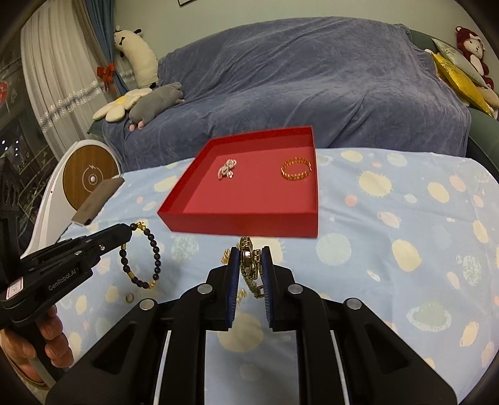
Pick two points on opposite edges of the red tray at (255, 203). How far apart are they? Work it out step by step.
True size ≈ 24.9 cm
Edges: (177, 182), (317, 182)
Apparent size = 317 - 177 = 140 px
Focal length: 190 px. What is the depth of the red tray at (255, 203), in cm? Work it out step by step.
Depth = focal length × true size / apparent size = 190 × 24.9 / 140 = 33.8 cm
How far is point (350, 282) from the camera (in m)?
0.182
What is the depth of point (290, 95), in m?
0.728
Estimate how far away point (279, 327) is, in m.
0.062
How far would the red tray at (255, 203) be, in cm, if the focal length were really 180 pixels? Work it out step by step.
Depth = focal length × true size / apparent size = 180 × 24.9 / 140 = 32.0 cm
